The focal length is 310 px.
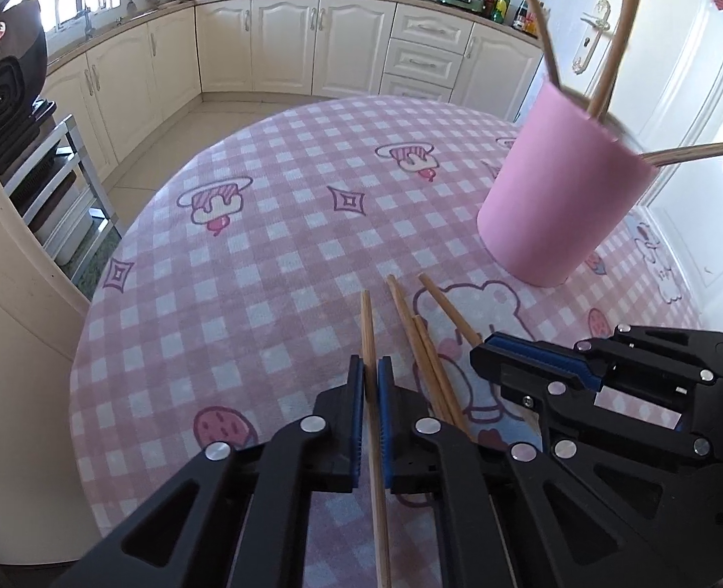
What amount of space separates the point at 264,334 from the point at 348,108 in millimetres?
239

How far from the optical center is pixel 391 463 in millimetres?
70

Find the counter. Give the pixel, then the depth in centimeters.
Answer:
[269, 261], 16.1 centimeters

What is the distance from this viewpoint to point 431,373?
135 mm

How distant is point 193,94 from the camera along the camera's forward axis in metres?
1.479

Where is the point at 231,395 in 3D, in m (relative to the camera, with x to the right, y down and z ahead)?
(-0.057, 0.044, 0.122)

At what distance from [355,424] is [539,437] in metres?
0.108

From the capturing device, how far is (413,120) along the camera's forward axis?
0.872 feet

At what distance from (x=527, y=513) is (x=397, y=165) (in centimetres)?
22.7

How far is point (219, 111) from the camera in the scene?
1534mm

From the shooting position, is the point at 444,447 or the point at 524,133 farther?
the point at 524,133

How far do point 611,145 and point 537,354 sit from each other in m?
0.100

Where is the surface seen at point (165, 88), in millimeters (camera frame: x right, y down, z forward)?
(-1136, -1162, 1197)

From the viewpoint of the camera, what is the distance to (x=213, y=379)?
0.124 meters

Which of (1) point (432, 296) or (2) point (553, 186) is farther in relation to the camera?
(1) point (432, 296)

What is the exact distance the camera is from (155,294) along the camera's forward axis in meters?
0.141

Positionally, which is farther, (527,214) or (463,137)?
(463,137)

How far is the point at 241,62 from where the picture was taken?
138.9 centimetres
